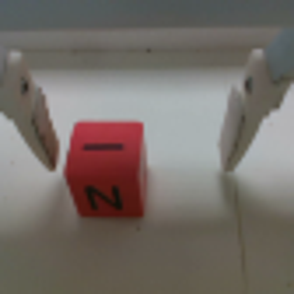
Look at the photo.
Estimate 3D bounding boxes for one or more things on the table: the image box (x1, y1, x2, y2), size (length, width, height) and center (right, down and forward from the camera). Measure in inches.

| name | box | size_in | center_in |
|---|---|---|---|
| red cube | [63, 122, 147, 217] | [1.4, 1.3, 1.4] | [-0.7, 0.5, 7.4] |

